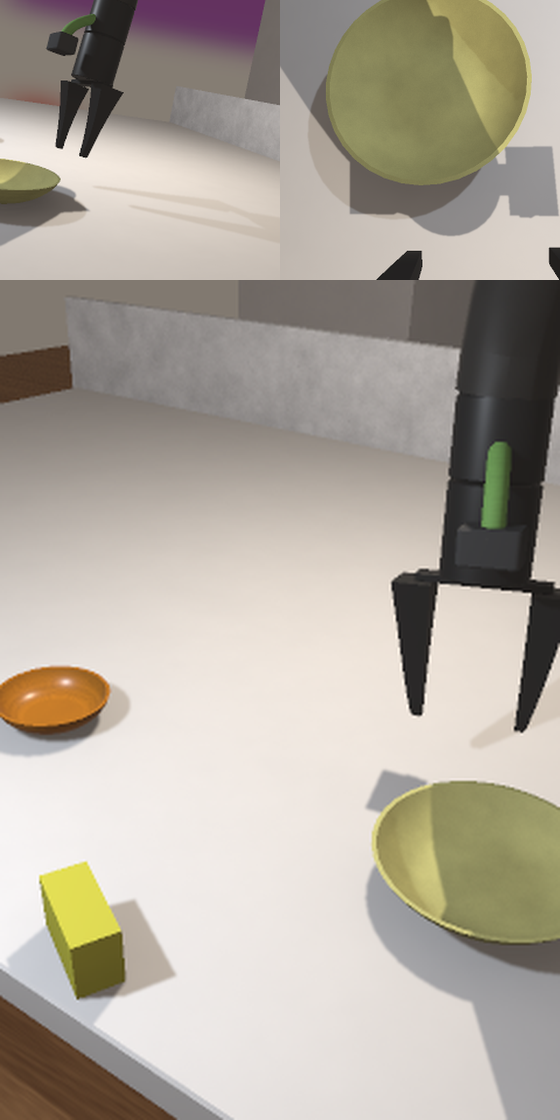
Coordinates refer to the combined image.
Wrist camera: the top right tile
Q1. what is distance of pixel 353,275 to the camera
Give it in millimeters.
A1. The camera is 185 mm from pixel 353,275.

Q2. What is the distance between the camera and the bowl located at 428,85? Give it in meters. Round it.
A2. Somewhere near 0.19 m.

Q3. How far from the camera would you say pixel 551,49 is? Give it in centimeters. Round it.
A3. Depth: 17 cm.

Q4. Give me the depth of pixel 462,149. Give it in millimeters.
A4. That's 168 mm.

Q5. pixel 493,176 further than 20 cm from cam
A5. Nope.

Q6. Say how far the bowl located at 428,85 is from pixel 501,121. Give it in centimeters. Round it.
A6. roughly 7 cm

